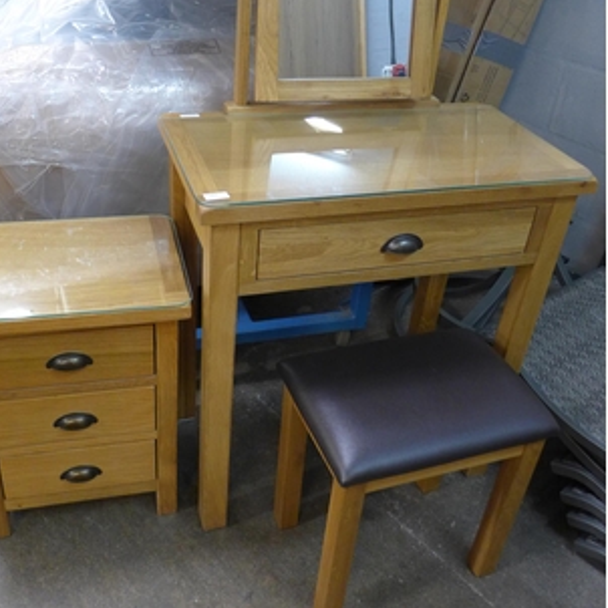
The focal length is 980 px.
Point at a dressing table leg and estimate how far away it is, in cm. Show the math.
Position in the image: (218, 371)
Edge pixels: (214, 528), (222, 226)
Size in the image = √((222 - 214)² + (528 - 226)²) = 302 px
Actual size ≈ 61.8 cm
Depth = focal length · actual size / size in the image = 980 · 61.8 / 302 = 200.5 cm
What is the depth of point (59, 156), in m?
2.531
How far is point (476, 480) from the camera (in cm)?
243.4
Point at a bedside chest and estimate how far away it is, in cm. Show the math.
Position in the image: (67, 357)
Edge pixels: (59, 220), (75, 498)
Size in the image = √((75 - 59)² + (498 - 220)²) = 278 px
Actual size ≈ 57.6 cm
Depth = focal length · actual size / size in the image = 980 · 57.6 / 278 = 203.1 cm
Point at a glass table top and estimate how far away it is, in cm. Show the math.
Position in the image: (357, 152)
Edge pixels: (172, 156), (578, 164)
Size in the image = √((578 - 172)² + (164 - 156)²) = 406 px
Actual size ≈ 84.8 cm
Depth = focal length · actual size / size in the image = 980 · 84.8 / 406 = 204.7 cm
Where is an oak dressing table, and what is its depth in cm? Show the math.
Position in the image: (353, 224)
Edge pixels: (192, 276), (566, 156)
Size in the image = √((566 - 192)² + (276 - 156)²) = 393 px
Actual size ≈ 79.3 cm
Depth = focal length · actual size / size in the image = 980 · 79.3 / 393 = 197.7 cm
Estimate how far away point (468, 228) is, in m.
1.989
